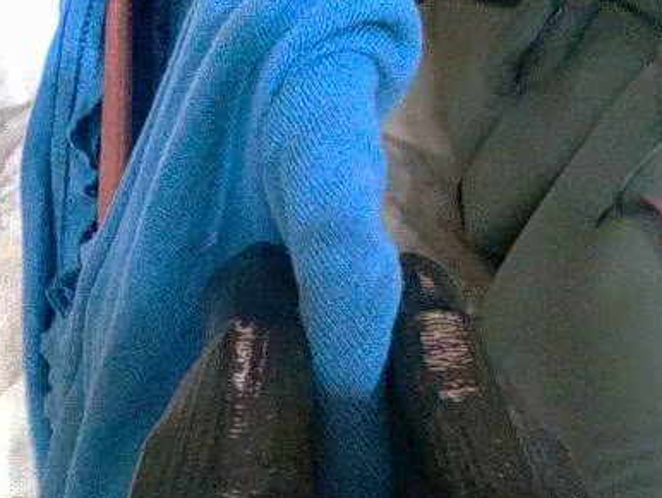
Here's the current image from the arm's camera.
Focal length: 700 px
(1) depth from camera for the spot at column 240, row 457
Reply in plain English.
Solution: The depth is 60 mm.
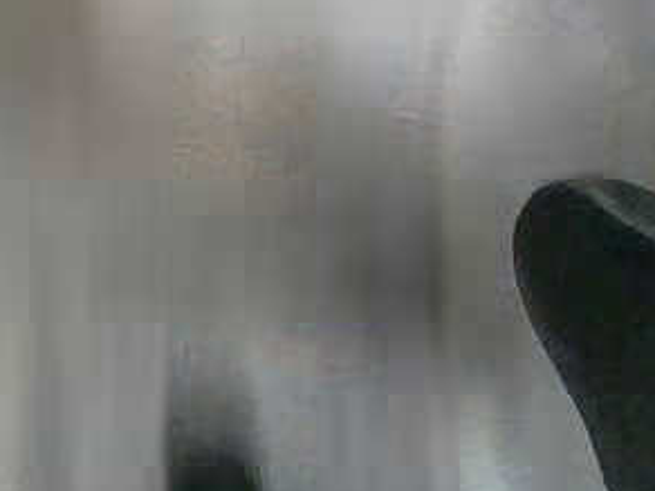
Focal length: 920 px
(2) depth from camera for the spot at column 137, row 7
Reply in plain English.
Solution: The depth is 769 mm.
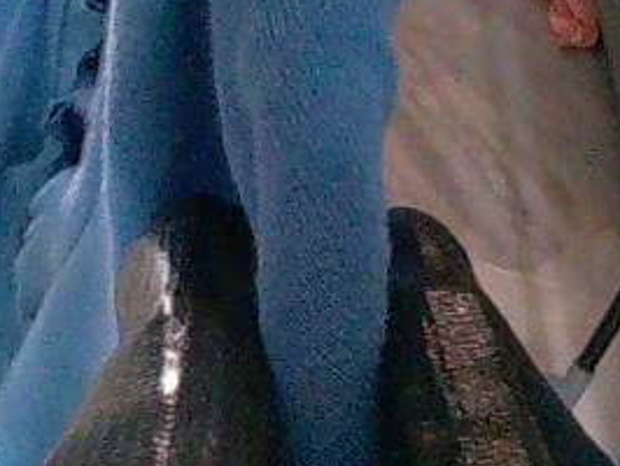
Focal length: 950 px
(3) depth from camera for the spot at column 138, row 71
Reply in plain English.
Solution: The depth is 85 mm.
